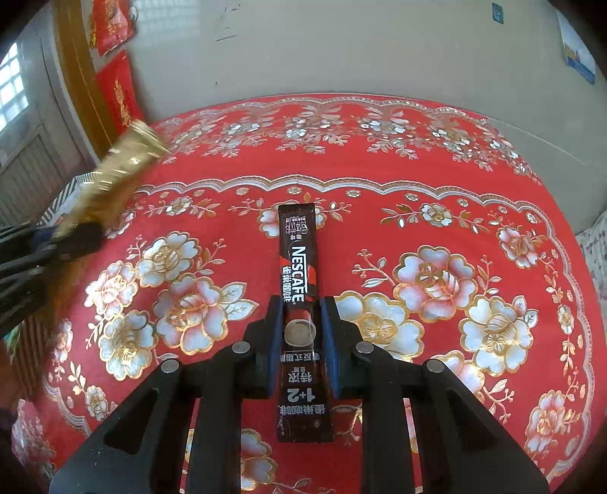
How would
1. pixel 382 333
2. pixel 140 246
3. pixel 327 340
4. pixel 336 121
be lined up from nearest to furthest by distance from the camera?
pixel 327 340
pixel 382 333
pixel 140 246
pixel 336 121

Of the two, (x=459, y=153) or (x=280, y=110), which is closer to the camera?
(x=459, y=153)

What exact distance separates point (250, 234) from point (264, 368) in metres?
0.118

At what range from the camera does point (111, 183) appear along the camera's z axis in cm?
11.8

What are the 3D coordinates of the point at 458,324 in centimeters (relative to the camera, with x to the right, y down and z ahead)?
(9.5, 4.6, 11.2)

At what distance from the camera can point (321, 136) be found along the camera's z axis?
26.1 centimetres

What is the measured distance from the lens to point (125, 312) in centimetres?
14.0

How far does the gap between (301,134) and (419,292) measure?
0.766 feet

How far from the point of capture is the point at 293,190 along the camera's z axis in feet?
0.659

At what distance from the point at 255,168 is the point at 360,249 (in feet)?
0.469

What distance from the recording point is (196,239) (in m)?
0.177

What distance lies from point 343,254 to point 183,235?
0.132 metres

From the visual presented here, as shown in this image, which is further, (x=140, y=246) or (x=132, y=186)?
(x=140, y=246)

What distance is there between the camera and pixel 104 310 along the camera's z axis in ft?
0.462

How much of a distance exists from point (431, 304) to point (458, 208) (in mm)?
101

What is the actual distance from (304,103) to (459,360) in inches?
16.50

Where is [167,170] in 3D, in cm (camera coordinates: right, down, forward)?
(-17.7, -10.4, 26.2)

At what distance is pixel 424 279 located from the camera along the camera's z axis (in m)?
0.135

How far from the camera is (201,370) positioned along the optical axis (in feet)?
0.228

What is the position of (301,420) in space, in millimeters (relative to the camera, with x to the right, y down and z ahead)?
(0, 71, 78)

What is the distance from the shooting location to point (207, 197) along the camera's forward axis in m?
0.211

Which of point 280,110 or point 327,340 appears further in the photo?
point 280,110

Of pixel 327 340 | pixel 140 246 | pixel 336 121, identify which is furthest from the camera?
pixel 336 121
